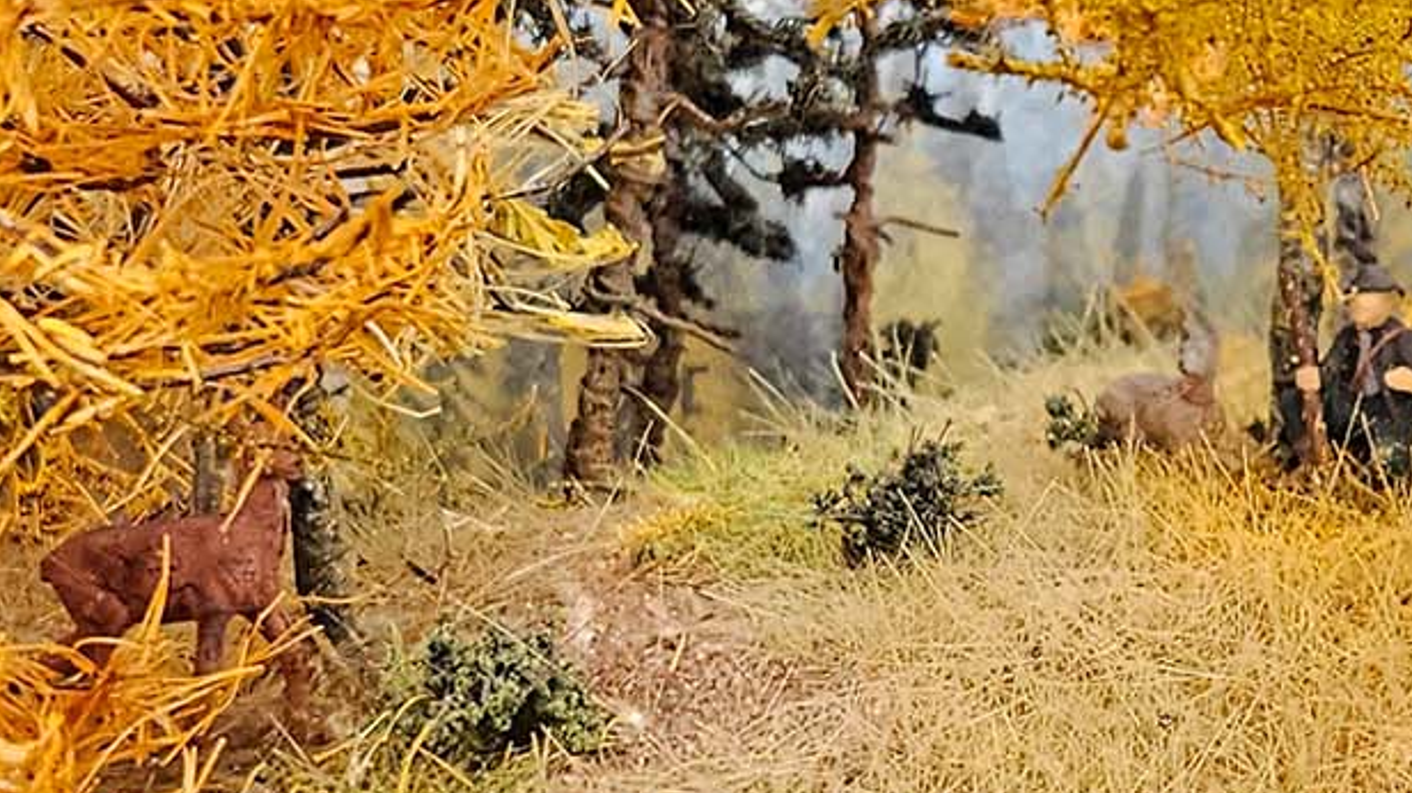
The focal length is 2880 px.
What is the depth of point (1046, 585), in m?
0.249
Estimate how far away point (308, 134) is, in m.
0.234
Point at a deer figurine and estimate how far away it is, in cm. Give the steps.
Location: (195, 576)
Edges: (42, 583), (289, 567)
Span in the image = sqrt((289 - 42)**2 + (583 - 567)**2) = 248 px
Physical span ~ 2.0 cm
Distance = focal length * physical span / span in the image = 2880 * 2.0 / 248 = 23.2 cm
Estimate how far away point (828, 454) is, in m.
0.250
